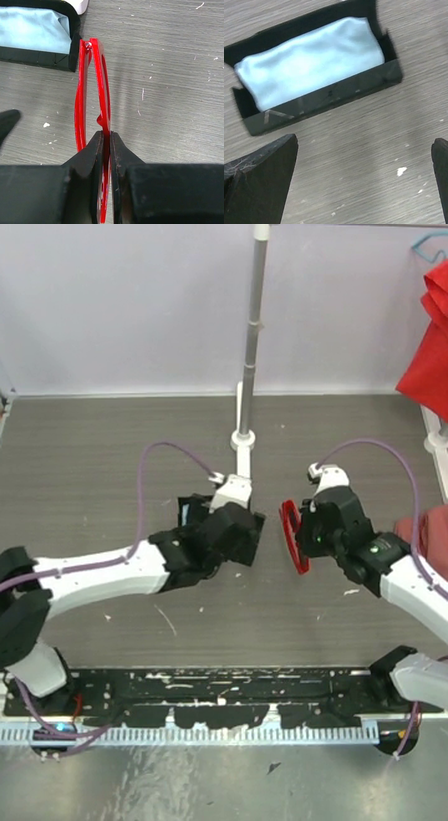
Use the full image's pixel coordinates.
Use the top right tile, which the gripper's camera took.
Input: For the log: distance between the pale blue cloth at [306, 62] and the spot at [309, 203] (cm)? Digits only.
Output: 14.5
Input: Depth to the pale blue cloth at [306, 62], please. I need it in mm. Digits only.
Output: 249
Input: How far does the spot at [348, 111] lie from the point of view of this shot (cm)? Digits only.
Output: 25.4
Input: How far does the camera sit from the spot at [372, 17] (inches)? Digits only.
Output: 9.3
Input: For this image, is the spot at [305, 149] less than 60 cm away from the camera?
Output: Yes
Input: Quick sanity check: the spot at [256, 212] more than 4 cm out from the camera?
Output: Yes
